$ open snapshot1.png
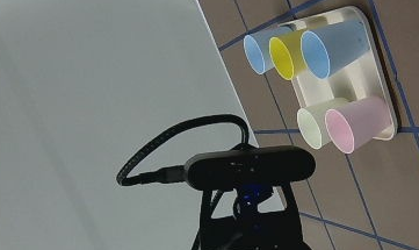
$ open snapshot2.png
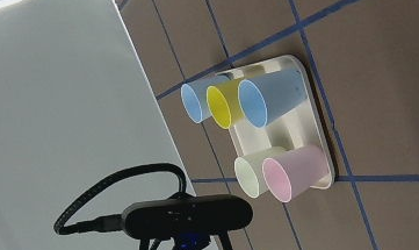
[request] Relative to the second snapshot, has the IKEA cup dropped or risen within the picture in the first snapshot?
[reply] Risen.
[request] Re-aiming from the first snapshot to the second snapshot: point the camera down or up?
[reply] Up.
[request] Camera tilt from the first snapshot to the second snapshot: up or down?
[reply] Up.
